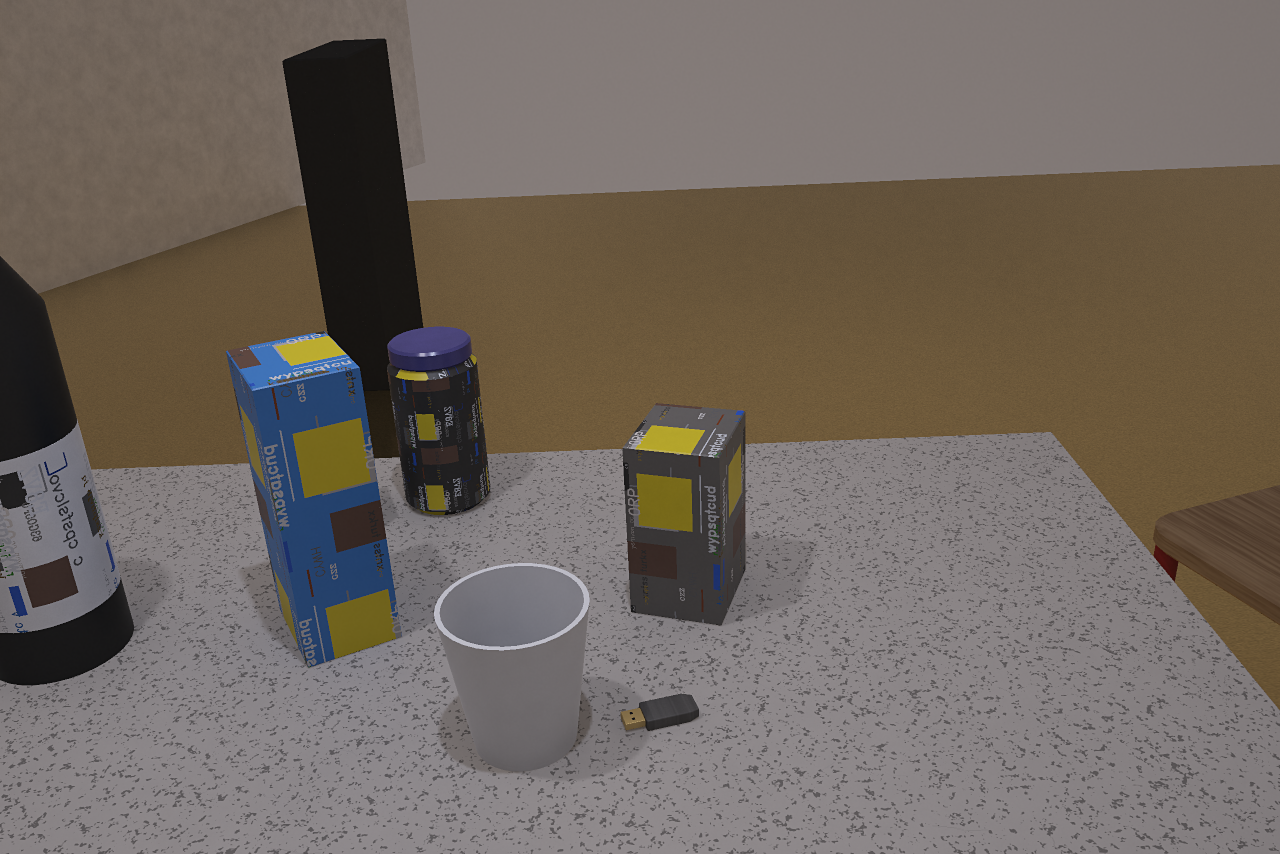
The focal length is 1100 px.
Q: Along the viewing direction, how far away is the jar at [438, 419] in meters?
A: 0.844 m
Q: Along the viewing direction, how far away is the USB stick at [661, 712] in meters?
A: 0.641 m
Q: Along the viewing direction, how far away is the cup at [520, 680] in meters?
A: 0.575 m
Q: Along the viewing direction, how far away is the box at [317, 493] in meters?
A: 0.668 m
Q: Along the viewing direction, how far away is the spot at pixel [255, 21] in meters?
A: 4.783 m
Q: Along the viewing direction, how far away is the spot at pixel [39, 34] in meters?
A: 3.888 m
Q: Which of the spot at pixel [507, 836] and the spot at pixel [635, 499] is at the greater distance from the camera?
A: the spot at pixel [635, 499]
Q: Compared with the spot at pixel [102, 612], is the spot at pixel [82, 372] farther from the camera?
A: yep
